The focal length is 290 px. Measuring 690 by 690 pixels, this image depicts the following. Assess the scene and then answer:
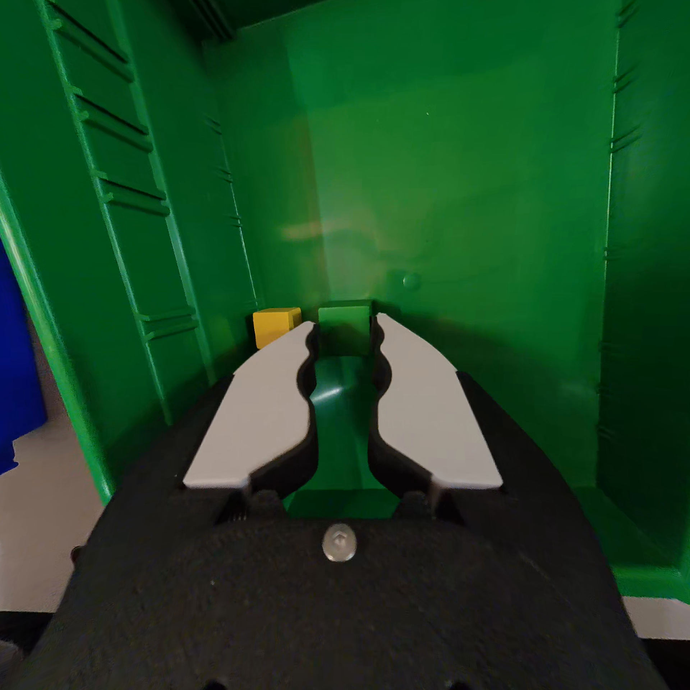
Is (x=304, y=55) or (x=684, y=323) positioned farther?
(x=304, y=55)

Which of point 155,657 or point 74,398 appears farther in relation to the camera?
point 74,398

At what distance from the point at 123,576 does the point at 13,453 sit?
0.260 m

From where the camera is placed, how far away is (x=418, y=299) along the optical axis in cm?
15.8

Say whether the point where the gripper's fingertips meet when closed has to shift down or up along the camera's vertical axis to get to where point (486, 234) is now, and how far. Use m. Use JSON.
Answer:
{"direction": "up", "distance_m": 0.046}

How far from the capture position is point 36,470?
0.808 feet

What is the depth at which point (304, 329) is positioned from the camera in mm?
117

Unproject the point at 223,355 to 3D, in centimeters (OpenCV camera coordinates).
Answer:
(-6.0, 0.5, 14.2)

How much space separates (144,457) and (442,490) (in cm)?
6.9

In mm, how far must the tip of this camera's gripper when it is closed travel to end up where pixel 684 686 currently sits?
453

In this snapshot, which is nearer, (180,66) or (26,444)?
(180,66)

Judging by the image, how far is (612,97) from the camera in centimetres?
12.5

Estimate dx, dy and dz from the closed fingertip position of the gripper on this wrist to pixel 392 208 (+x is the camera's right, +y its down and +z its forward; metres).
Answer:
(0.025, -0.061, 0.005)

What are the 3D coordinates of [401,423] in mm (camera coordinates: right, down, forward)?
(15, 21, 76)

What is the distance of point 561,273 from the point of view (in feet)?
0.475

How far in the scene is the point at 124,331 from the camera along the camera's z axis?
9.7 centimetres

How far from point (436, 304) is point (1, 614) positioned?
61.1cm

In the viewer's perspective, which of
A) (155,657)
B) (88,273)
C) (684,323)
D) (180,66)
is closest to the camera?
(155,657)

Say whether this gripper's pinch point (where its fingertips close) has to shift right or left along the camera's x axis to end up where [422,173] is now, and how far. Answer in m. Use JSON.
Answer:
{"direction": "right", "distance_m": 0.039}

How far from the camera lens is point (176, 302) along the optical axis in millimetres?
119

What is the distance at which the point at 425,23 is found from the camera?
0.129 metres

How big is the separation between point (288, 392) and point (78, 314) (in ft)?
0.213

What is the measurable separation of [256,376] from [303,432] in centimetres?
2.9

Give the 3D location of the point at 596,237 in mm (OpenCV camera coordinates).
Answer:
(121, -51, 139)

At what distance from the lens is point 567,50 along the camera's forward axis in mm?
124

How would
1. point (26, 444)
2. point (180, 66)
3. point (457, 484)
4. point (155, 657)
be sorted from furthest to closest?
point (26, 444), point (180, 66), point (457, 484), point (155, 657)

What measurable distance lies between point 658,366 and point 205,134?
230mm
